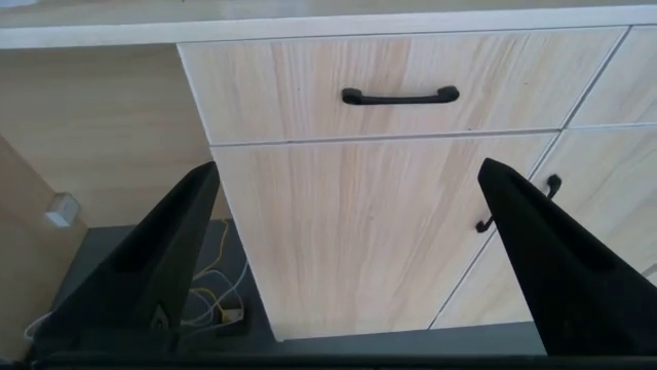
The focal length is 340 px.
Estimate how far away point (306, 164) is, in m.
0.468
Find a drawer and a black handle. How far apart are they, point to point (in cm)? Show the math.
Drawer: at (268, 83), depth ≈ 35.4 cm
Black handle: at (448, 96), depth ≈ 38.3 cm
Difference across the image ≈ 19.9 cm
Depth difference = 38.3 - 35.4 = 2.9 cm
Distance = √(difference across the image² + depth difference²) = √(19.9² + 2.9²) = 20.1 cm
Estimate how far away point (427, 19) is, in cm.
31.9
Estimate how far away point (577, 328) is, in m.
0.074
